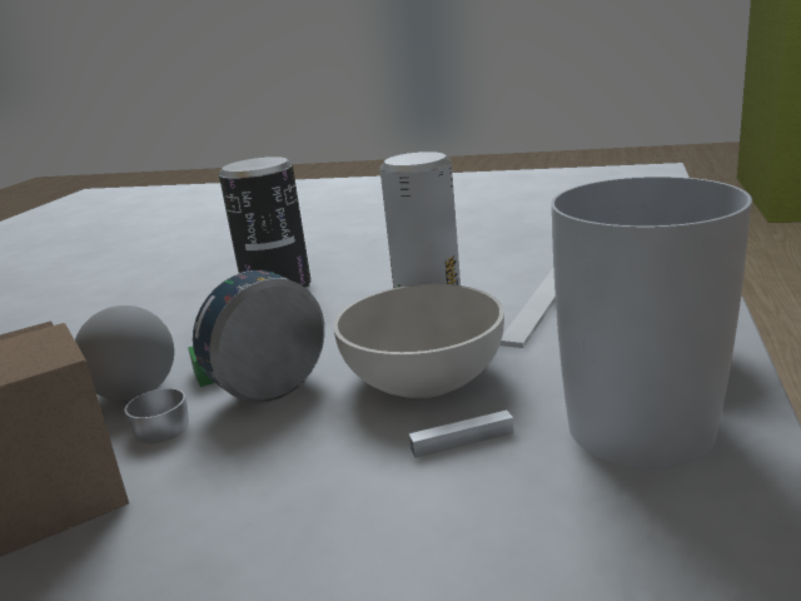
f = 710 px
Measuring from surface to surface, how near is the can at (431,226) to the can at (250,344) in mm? Around 75mm
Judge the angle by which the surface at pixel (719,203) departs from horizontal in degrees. Around 90 deg
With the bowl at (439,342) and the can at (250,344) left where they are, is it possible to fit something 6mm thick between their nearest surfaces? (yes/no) Yes
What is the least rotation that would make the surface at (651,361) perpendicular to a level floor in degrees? Around 3 deg
